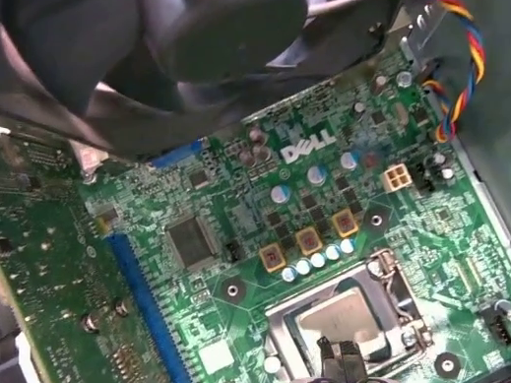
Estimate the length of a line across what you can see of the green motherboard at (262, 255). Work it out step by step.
Actual size ≈ 18.6 cm
Edge pixels: (16, 308), (482, 208)
Size in the image = √((482 - 16)² + (308 - 208)²) = 477 px
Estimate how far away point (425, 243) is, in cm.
18.6
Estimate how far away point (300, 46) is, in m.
0.131
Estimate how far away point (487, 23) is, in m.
0.138
